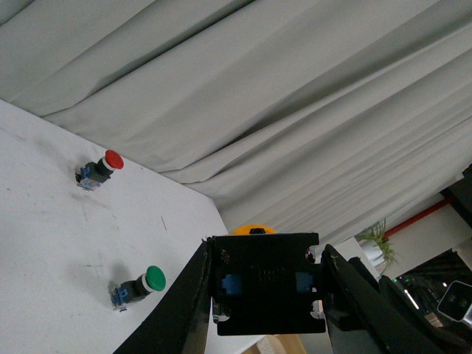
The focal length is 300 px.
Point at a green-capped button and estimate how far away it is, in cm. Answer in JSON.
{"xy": [155, 276], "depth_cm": 42.1}
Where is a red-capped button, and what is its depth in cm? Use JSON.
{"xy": [113, 158], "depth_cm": 50.1}
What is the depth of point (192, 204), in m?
0.894
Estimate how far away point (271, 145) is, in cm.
86.2
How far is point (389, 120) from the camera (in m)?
0.940
